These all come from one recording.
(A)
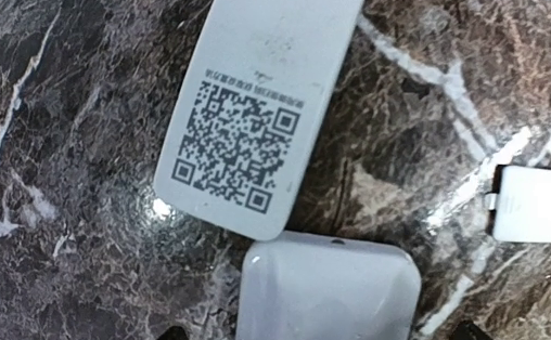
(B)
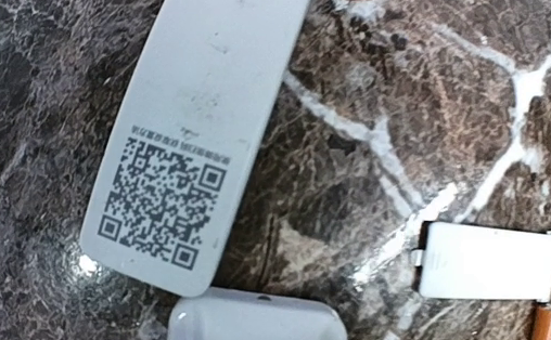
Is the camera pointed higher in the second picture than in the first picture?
yes
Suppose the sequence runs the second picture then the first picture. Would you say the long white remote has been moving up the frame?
yes
